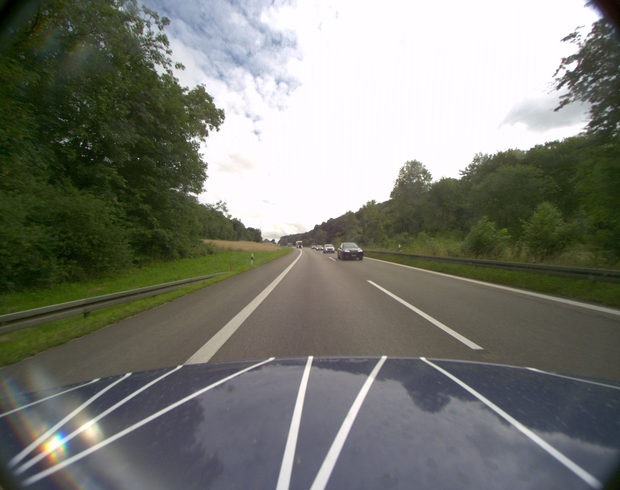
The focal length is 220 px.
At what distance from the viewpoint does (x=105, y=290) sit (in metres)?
8.47

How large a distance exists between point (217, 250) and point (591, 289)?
26283 millimetres

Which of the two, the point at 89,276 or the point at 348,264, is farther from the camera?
the point at 348,264

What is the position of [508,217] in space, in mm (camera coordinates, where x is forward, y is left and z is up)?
(27218, -24664, 3681)

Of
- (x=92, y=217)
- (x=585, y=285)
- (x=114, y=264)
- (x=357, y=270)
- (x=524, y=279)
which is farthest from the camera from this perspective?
(x=357, y=270)

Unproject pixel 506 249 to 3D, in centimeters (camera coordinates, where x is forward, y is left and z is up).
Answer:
(1176, -1055, -10)

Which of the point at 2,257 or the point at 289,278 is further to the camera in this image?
the point at 289,278

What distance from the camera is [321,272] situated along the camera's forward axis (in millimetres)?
12826

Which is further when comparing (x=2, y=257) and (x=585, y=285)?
(x=585, y=285)

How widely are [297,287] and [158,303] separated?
457 cm

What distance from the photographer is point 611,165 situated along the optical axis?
6.70 metres

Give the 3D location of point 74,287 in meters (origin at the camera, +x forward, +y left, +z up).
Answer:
(8.23, 8.95, -1.52)

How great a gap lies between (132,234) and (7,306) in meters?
6.42

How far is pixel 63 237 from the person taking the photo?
8.06m

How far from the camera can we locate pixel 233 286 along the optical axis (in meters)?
9.20

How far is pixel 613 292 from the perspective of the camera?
5.03 metres

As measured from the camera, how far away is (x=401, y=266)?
14851 mm

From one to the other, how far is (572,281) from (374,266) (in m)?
9.72

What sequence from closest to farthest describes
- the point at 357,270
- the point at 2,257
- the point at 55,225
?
the point at 2,257 → the point at 55,225 → the point at 357,270

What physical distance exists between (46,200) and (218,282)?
6.44m

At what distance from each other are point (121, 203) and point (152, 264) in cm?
397

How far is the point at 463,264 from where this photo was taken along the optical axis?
404 inches

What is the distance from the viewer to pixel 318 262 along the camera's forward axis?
2001cm
